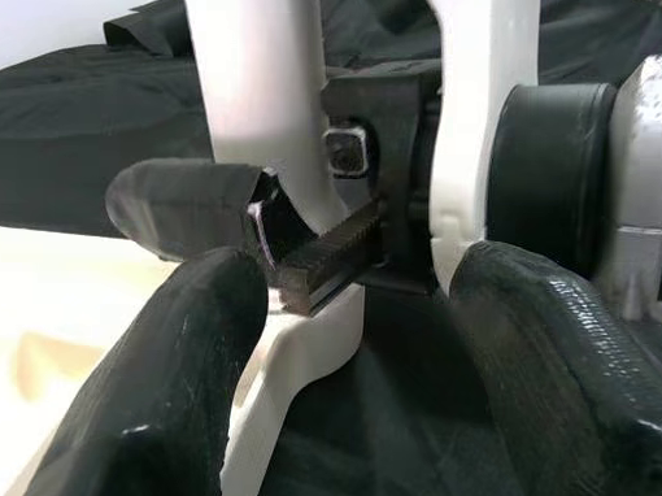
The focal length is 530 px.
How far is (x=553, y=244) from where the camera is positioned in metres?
0.109

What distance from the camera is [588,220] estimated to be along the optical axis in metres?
0.105

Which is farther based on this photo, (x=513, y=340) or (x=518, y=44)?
(x=518, y=44)

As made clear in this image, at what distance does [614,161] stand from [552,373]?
0.055 m

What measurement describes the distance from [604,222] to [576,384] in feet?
0.177

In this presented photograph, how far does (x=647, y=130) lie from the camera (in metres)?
0.095

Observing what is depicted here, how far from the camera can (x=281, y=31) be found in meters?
0.137

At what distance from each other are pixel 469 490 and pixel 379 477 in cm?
2.7

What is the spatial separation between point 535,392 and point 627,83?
68 millimetres

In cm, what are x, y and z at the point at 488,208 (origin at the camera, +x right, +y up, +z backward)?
(3.4, 0.8, -11.5)

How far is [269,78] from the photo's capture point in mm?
140

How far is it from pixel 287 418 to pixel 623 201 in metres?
0.129

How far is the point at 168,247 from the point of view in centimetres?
13.9

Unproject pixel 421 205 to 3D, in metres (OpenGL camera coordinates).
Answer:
(0.021, 0.010, -0.123)

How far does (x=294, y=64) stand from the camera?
0.141m

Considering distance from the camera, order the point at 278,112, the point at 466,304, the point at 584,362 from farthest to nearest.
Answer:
the point at 278,112 → the point at 466,304 → the point at 584,362

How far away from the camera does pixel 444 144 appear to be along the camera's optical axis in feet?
0.375

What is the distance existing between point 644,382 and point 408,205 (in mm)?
73

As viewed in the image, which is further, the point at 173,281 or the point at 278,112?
the point at 278,112

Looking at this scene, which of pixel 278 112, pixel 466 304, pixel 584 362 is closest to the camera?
pixel 584 362

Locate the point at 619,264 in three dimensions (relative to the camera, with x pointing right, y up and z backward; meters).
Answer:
(0.055, -0.003, -0.103)

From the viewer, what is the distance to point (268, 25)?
136 millimetres

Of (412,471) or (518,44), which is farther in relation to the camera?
(412,471)
